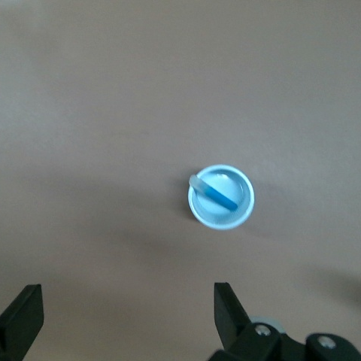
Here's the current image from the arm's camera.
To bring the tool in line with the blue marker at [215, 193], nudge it right.
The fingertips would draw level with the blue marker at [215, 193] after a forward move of 27 cm.
